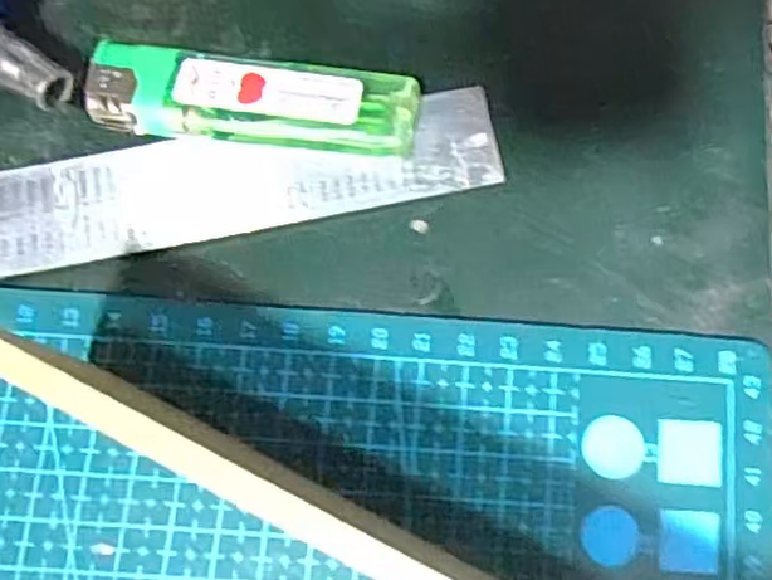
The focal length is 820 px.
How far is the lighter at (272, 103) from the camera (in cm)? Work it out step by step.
Endpoints: (85, 84), (417, 120)
Actual span ~ 8.0 cm
Apparent span = sqrt((417 - 85)**2 + (120 - 84)**2) = 334 px
Distance from the camera = focal length * actual span / apparent span = 820 * 8.0 / 334 = 19.6 cm
